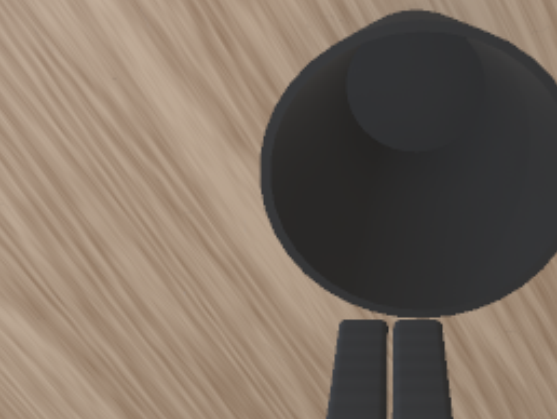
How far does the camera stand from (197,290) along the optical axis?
0.316 m

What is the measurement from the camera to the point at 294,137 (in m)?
0.193

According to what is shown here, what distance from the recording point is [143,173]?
0.955ft

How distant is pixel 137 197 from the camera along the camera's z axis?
0.975ft

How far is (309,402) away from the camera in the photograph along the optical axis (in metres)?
0.337
